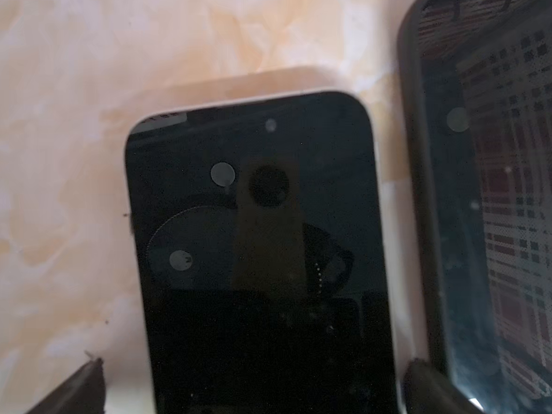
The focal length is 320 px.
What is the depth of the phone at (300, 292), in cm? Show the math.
Real span ≈ 6.9 cm
Edges: (144, 309), (386, 284)
Span in the image = √((386 - 144)² + (309 - 284)²) = 243 px
Distance from the camera = focal length × real span / span in the image = 320 × 6.9 / 243 = 9.1 cm
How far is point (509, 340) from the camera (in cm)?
8.9
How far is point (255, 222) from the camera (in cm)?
8.9
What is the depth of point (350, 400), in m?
0.089
